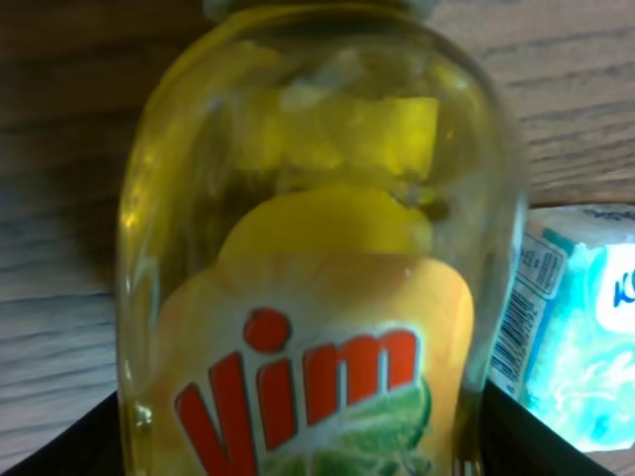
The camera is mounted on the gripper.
> Name the object, the bottle or the teal packet, that is farther from the gripper's fingertips.
teal packet
> Gripper fingertips to the barcode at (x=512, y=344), straight line: more than 7 centimeters? True or false?
false
